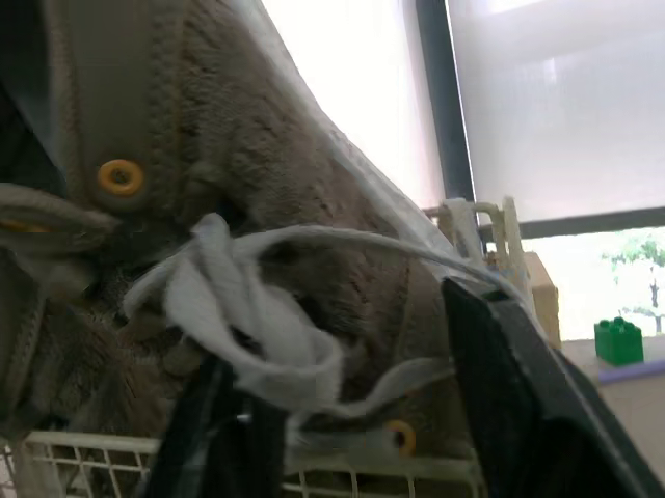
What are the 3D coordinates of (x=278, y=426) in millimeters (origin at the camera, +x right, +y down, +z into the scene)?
(-9, 30, 69)

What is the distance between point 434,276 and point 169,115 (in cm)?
6.9

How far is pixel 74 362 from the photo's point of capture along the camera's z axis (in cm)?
12.8

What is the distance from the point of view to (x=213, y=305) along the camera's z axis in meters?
0.07

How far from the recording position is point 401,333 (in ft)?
0.32

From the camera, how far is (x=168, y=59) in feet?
0.26

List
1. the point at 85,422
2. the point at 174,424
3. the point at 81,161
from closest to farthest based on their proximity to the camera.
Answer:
the point at 174,424, the point at 81,161, the point at 85,422

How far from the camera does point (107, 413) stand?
132 mm

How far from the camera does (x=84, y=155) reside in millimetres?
85

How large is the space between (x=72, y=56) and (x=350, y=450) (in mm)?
106

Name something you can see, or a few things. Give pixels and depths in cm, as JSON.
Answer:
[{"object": "grey shoe", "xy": [280, 176], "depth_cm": 9.1}]

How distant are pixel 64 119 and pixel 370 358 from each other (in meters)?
0.09

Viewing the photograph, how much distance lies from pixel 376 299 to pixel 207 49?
0.07 m

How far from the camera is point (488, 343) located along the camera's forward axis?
2.89 inches

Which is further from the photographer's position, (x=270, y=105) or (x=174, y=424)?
(x=270, y=105)

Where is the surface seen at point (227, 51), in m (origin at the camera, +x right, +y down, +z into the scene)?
(-0.022, -0.041, 0.083)

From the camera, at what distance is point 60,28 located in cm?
7.7

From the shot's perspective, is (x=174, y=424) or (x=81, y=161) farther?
(x=81, y=161)
